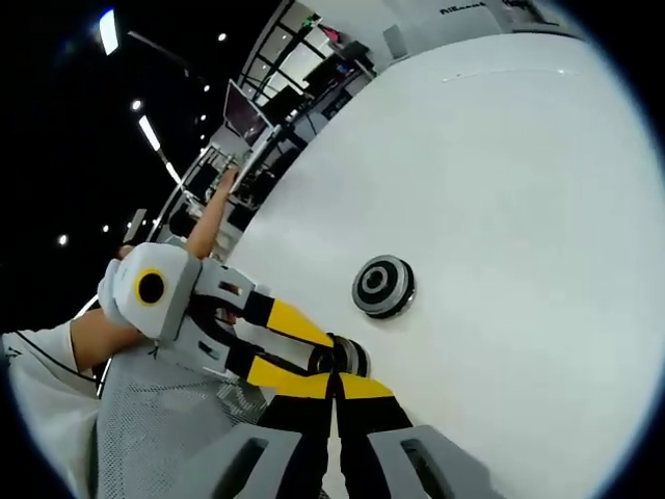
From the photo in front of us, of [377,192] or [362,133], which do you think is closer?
[377,192]

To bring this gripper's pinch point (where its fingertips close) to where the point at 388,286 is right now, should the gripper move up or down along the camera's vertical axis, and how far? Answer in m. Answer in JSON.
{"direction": "up", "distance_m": 0.049}

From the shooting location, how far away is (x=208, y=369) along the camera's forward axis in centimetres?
13.2

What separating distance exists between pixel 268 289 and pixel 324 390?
0.225 metres

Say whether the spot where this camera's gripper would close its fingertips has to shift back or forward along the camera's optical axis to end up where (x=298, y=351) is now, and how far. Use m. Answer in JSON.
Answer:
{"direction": "forward", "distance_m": 0.063}

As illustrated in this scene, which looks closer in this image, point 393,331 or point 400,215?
point 393,331

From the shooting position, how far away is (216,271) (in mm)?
157

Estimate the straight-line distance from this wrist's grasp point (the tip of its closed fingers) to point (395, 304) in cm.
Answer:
5.0

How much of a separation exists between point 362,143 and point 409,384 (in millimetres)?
350

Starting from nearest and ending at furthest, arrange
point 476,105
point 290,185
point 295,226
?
point 476,105, point 295,226, point 290,185

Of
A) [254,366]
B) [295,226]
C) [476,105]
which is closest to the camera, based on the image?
[254,366]

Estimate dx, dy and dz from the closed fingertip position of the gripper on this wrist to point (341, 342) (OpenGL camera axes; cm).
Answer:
(0.0, 1.3, -0.9)

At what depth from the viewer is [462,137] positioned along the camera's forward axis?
176mm

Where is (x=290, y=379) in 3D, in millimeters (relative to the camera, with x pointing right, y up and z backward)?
(-28, -71, -122)

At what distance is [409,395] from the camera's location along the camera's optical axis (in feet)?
0.353

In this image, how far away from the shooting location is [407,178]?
0.673 ft

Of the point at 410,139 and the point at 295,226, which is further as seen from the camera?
the point at 295,226

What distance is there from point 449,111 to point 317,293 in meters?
0.288

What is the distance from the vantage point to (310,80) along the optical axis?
6.393 ft

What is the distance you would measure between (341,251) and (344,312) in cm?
6.8

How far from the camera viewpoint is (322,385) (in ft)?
0.284

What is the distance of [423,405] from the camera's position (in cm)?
9.9

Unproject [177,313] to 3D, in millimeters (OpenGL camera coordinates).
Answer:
(-121, -37, -134)

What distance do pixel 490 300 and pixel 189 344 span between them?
0.210 meters

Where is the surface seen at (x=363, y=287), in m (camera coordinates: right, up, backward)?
(0.018, -0.015, -0.145)

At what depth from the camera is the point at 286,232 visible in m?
0.342

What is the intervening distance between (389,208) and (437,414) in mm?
176
